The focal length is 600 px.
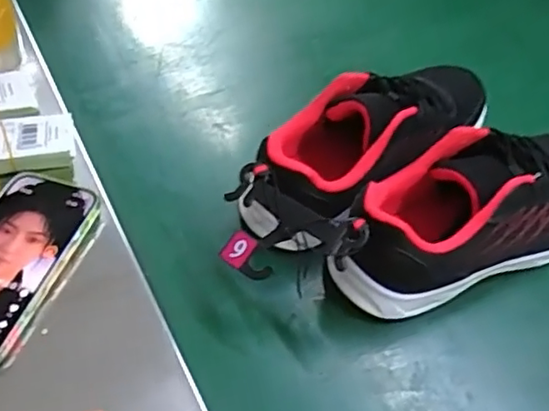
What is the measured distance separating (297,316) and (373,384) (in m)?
0.071

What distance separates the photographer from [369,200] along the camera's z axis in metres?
0.406

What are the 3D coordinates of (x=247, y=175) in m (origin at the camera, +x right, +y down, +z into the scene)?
(-0.020, -0.021, 0.432)

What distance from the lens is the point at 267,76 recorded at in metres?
0.615

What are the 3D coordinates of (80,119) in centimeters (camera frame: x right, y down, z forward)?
(-18.1, -8.0, 55.2)

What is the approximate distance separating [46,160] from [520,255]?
0.374 meters

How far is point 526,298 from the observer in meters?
0.462

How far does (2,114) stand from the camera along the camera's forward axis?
0.496m

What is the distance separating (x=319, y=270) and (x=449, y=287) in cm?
9.5

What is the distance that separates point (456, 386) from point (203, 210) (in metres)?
0.231

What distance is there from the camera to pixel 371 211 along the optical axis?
40.1cm

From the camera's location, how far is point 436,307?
45.1 centimetres

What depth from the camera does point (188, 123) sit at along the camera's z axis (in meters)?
0.566

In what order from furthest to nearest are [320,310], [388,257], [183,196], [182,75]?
1. [182,75]
2. [183,196]
3. [320,310]
4. [388,257]

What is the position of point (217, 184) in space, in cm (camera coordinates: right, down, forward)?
(-4.9, -1.8, 51.3)

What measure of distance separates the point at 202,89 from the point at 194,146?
0.082 m

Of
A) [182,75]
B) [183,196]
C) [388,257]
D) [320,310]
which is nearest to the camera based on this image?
[388,257]

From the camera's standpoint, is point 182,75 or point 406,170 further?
point 182,75

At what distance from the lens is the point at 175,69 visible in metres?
0.614

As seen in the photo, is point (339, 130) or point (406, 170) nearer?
point (406, 170)

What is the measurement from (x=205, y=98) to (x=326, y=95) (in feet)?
0.516

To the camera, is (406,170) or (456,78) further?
(456,78)

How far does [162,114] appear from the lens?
572 mm
